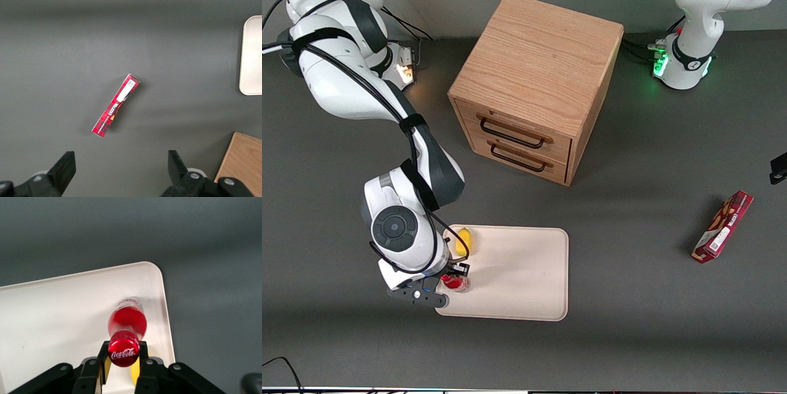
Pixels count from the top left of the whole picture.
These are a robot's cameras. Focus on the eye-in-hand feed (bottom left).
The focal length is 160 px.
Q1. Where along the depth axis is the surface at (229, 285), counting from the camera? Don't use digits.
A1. thirty-two centimetres

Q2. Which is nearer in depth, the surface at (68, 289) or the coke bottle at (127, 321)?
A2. the coke bottle at (127, 321)

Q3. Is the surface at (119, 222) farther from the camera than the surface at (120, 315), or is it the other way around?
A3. the surface at (119, 222)

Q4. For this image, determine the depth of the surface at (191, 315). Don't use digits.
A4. thirty-two centimetres

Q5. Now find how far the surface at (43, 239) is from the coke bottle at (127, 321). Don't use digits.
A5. twenty-five centimetres

